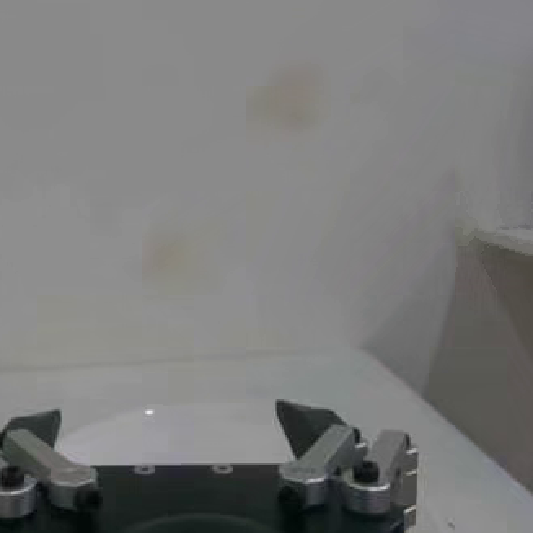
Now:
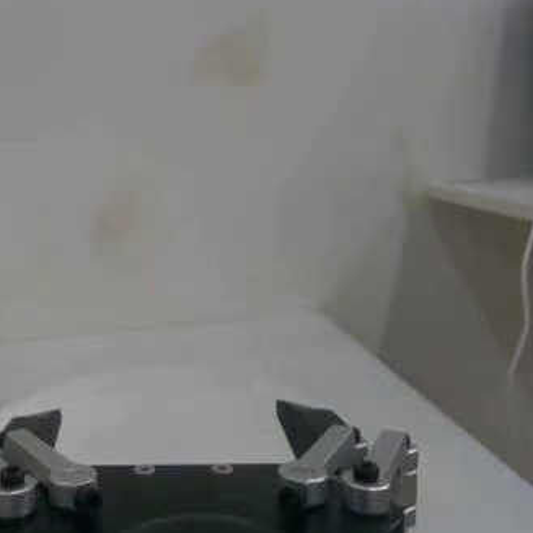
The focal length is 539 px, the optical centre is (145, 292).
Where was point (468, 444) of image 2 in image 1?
[525, 500]
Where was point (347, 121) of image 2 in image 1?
[399, 165]
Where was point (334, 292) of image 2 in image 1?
[381, 333]
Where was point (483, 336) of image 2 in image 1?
out of view
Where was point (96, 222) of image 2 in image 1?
[148, 258]
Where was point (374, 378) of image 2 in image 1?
[424, 425]
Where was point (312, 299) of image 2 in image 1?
[358, 339]
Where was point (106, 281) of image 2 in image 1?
[155, 314]
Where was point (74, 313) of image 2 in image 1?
[122, 345]
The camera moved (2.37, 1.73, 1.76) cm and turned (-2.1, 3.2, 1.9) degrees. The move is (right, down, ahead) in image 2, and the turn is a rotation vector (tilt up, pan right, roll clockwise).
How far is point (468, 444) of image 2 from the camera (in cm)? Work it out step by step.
Match in image 1: (525, 500)
Lens distortion: too large to triangulate
Depth ≈ 41.5 cm
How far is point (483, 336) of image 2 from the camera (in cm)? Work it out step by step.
Match in image 1: out of view, so can't triangulate
Depth ≈ 75.5 cm
